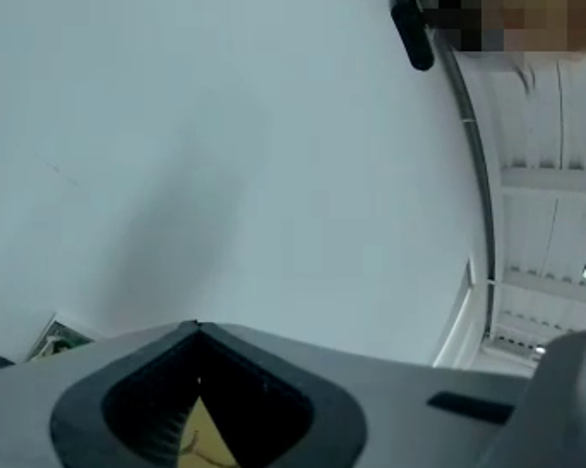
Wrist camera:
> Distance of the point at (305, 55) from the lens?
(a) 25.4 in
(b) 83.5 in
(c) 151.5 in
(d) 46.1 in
a
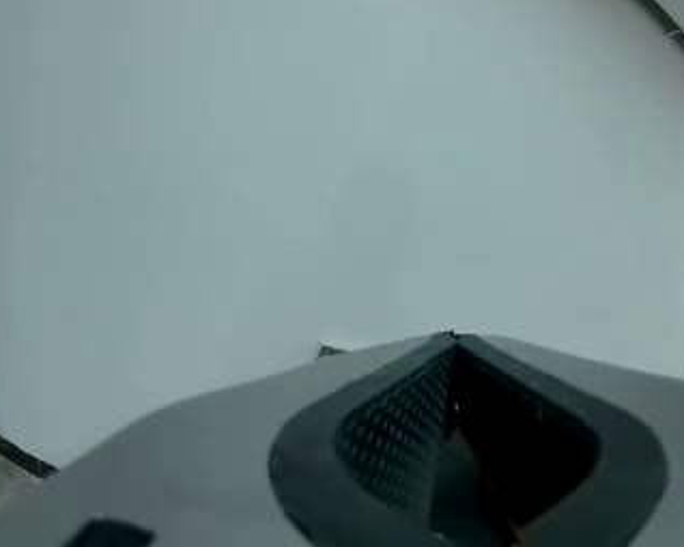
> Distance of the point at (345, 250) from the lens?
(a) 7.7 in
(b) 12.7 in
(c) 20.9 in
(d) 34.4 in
d
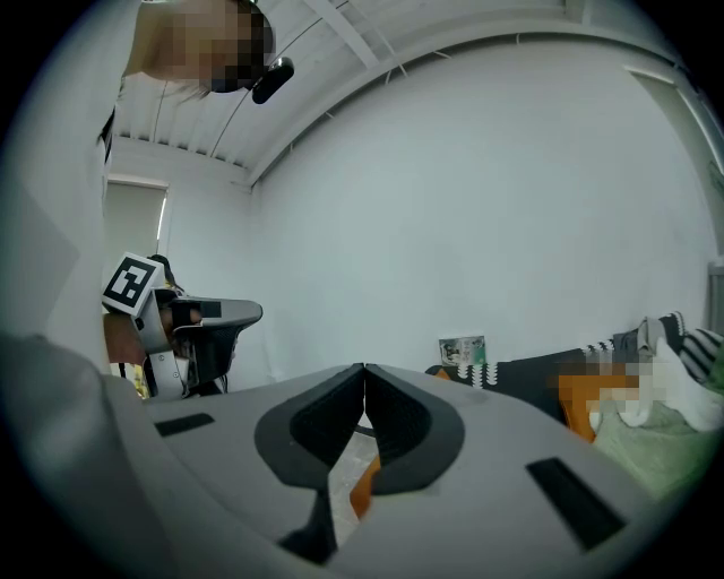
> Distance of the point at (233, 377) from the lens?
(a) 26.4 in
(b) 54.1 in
b
